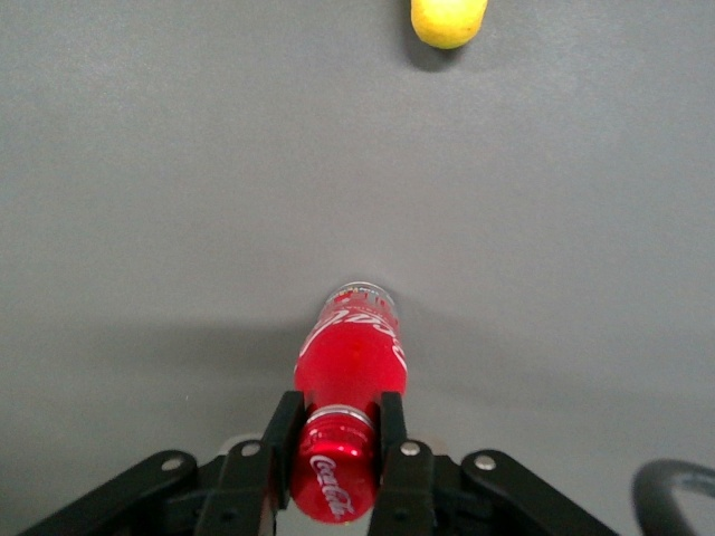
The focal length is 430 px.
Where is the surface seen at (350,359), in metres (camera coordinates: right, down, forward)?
(-0.005, 0.036, 0.169)

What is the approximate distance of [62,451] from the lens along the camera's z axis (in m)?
0.331

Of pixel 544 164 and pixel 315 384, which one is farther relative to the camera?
pixel 544 164

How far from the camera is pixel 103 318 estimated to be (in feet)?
1.026

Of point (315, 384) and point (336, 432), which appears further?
point (315, 384)

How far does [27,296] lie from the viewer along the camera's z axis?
311 mm

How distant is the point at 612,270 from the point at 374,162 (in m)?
0.182

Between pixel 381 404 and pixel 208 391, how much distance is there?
224 millimetres

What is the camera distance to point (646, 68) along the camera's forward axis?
27.5 centimetres

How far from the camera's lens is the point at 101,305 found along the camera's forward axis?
31.1 cm

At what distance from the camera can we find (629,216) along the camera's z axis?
11.47 inches

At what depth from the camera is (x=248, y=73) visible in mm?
282

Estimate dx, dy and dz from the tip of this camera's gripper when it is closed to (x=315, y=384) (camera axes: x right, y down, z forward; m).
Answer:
(-0.008, -0.010, 0.003)

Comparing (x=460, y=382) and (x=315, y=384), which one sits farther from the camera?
(x=460, y=382)

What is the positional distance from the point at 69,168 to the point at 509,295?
12.56 inches

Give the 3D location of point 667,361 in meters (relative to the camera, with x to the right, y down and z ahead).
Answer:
(0.220, 0.067, 0.308)

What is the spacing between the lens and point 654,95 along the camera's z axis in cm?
27.8

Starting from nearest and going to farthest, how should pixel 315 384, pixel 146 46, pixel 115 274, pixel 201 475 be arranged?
pixel 201 475 < pixel 315 384 < pixel 146 46 < pixel 115 274

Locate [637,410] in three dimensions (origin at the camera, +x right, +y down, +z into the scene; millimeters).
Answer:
(202, 105, 314)

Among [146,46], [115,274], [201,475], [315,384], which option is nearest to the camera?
[201,475]

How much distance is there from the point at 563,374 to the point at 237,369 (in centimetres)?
23.8

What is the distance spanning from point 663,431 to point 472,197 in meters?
0.227

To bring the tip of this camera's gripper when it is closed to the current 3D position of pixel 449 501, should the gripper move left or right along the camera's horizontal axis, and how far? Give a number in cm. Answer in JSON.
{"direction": "right", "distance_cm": 2.9}

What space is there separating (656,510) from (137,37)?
0.505 m

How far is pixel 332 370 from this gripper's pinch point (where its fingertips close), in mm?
17

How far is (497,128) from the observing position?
0.931ft

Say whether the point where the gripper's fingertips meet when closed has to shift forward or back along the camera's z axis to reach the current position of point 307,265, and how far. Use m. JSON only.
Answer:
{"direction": "forward", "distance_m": 0.147}
